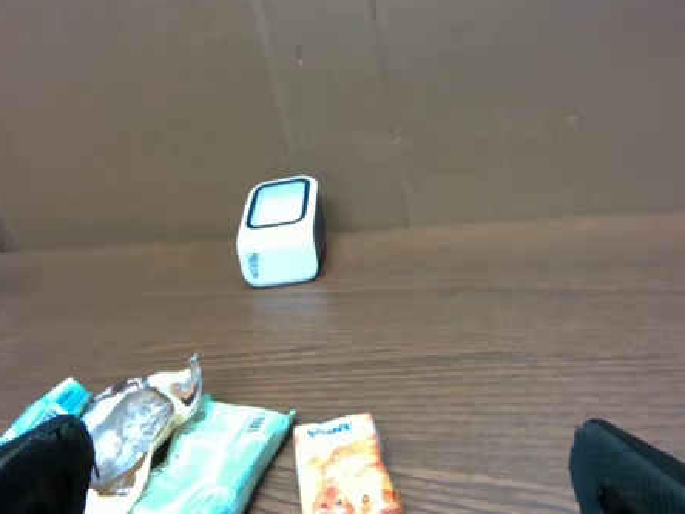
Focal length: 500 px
> what in-plane offset gets the end effector aligned with the orange packet in the wrist cam view
(A) 0.8 cm right, 15.5 cm down
(B) 0.8 cm right, 15.5 cm up
A
> Quick sanity check: is the green wipes pack at (193, 500) closer than 10 cm to the end effector tips?
(A) Yes
(B) No
B
> What's the remaining forward stroke to the orange packet?
(A) 48.4 cm
(B) 100.4 cm
(C) 11.3 cm
(D) 23.3 cm
C
